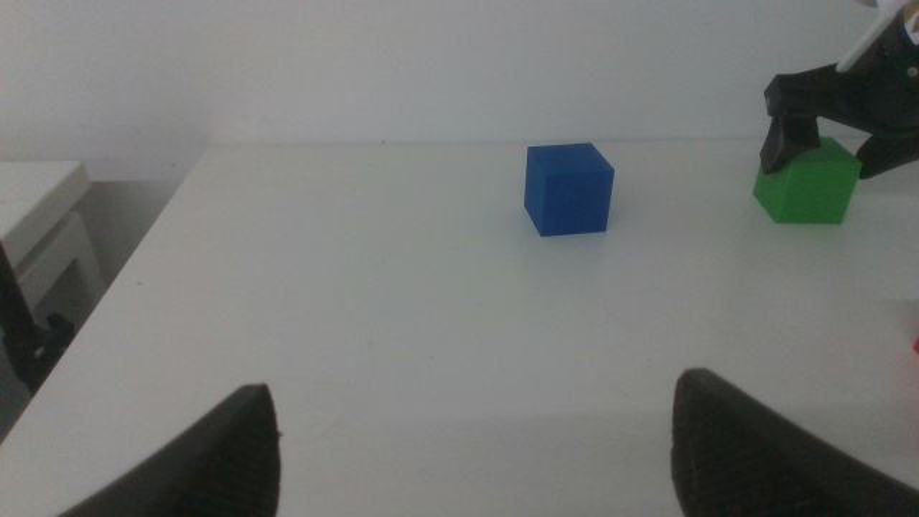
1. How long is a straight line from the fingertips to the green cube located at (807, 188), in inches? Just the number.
17.6
